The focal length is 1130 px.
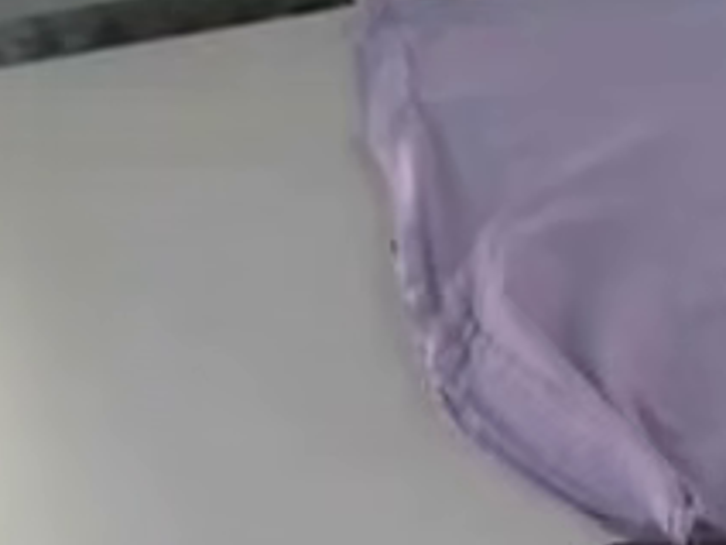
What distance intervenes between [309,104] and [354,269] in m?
0.140

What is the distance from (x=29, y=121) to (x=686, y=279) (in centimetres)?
33.0

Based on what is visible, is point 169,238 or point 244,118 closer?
point 169,238

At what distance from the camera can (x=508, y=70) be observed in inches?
18.64

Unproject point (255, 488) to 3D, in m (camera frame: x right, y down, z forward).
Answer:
(-0.025, 0.053, 0.288)

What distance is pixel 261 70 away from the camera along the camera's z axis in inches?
21.09

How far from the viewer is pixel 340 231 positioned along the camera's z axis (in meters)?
0.390

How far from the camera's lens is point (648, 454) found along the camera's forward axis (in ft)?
0.833

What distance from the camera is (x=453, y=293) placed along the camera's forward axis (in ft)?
1.122

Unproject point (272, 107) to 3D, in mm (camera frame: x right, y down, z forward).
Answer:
(-35, -69, 494)

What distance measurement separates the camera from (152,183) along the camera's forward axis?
1.495 ft

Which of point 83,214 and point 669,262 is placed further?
point 83,214

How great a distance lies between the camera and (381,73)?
492 millimetres

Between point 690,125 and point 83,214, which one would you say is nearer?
point 690,125

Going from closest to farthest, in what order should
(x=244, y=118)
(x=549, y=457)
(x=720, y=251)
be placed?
1. (x=549, y=457)
2. (x=720, y=251)
3. (x=244, y=118)

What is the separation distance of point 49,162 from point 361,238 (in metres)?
0.171

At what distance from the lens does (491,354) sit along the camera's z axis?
1.020 feet

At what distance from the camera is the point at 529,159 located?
1.313 ft

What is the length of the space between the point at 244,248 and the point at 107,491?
116mm

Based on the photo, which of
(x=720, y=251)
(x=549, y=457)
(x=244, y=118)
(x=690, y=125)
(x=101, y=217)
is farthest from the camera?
(x=244, y=118)

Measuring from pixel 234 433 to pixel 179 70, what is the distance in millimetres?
287

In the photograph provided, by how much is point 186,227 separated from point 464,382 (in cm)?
15.0

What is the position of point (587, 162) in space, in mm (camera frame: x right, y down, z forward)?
(78, -38, 389)
